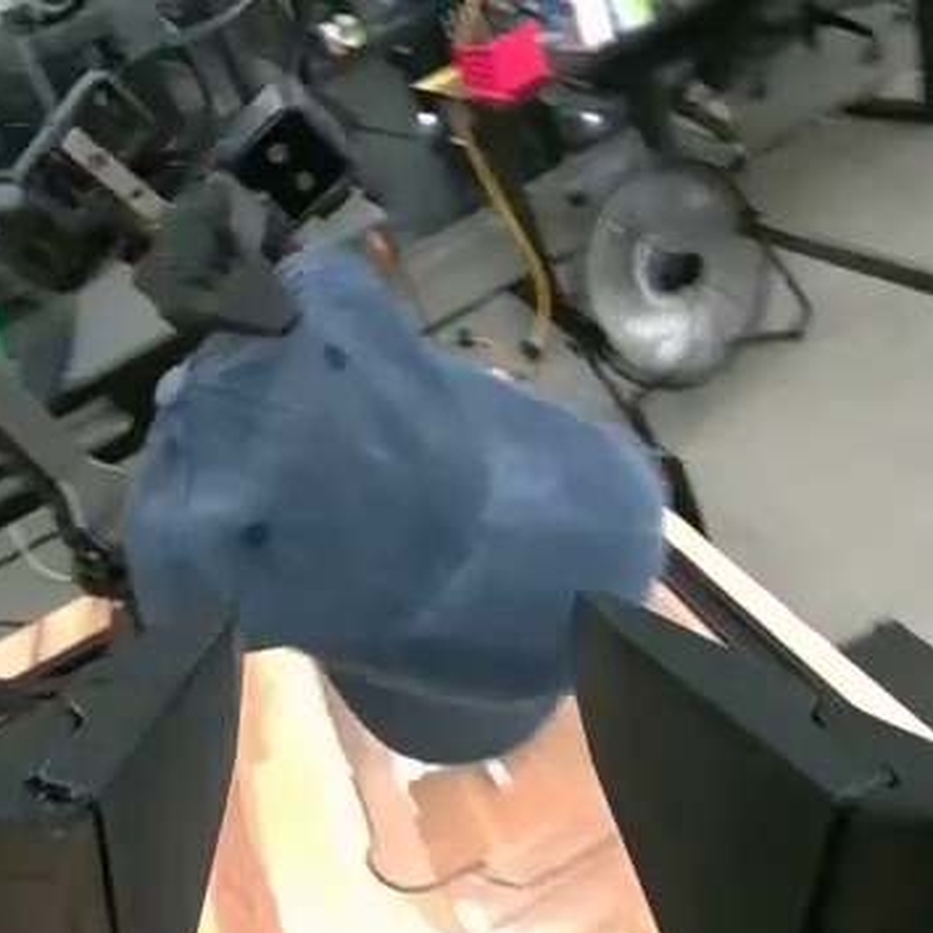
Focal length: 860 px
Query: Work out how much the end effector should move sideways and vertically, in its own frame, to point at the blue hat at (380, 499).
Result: Right by 0.3 cm / down by 5.8 cm
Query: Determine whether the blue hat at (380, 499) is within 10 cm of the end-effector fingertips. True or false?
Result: False
